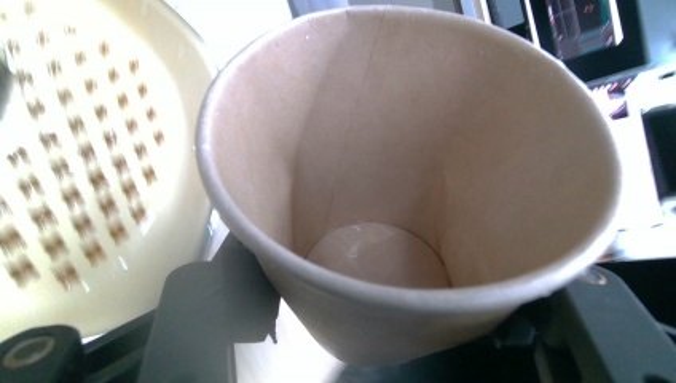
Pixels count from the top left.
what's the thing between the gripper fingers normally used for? holding drinks
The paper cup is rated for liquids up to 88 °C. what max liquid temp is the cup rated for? 88 °C
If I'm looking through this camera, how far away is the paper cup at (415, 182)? 13.1 centimeters
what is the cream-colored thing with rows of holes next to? It's next to the paper cup, on its left.
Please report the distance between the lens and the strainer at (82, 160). 13.4 centimeters
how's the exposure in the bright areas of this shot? overexposed, washed out
